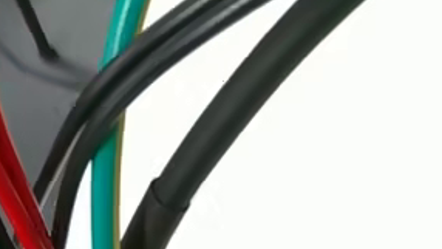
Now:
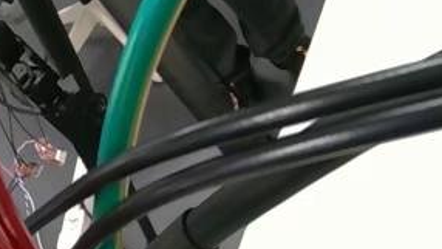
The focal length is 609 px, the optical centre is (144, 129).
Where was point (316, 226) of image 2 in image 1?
out of view
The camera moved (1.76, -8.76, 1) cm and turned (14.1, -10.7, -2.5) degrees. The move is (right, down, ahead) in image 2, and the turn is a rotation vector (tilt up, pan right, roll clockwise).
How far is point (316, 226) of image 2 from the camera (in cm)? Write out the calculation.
Match in image 1: out of view, so can't triangulate
Depth by eye ≈ 46.5 cm
